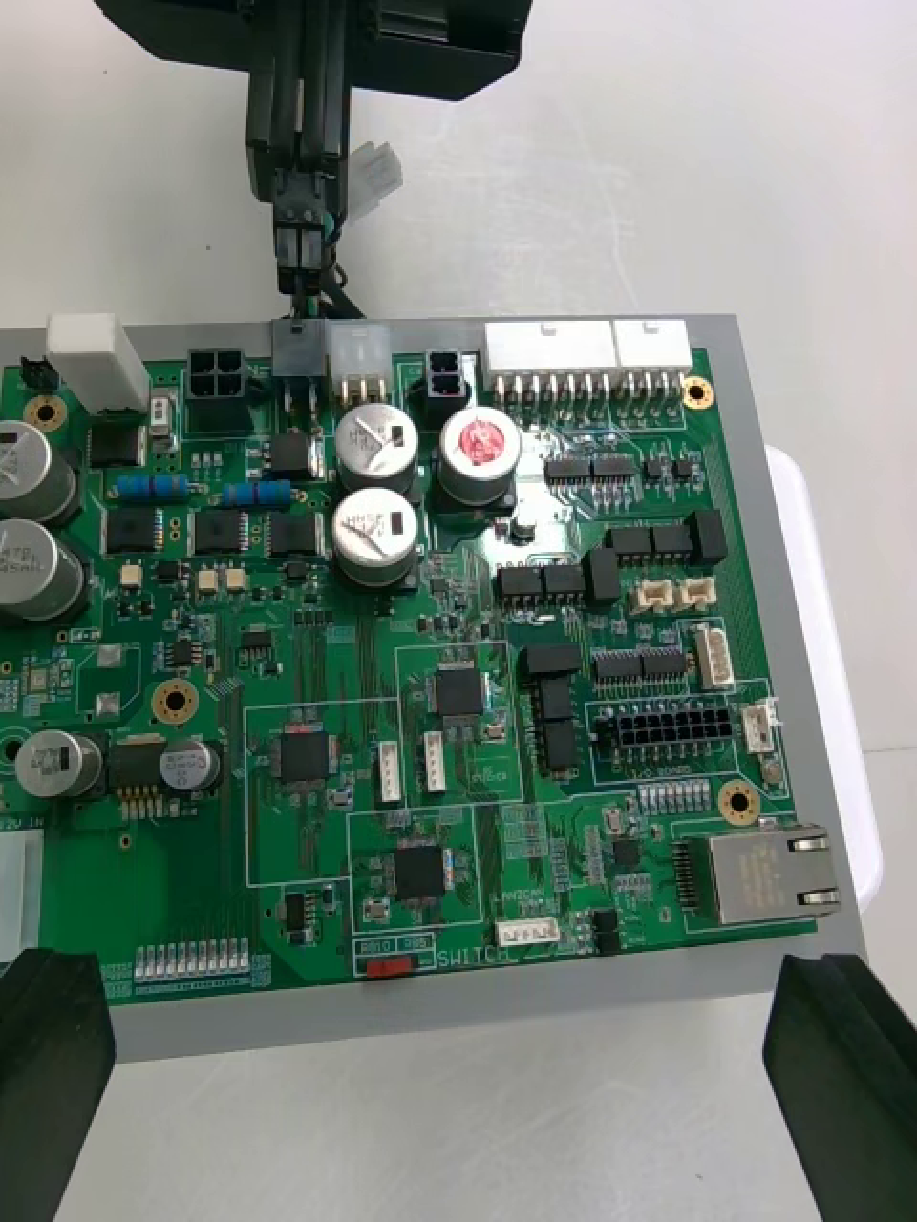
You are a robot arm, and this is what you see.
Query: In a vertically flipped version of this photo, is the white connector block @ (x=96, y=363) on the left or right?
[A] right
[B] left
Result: B
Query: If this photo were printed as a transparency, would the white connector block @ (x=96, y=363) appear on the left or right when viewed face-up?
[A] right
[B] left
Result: B
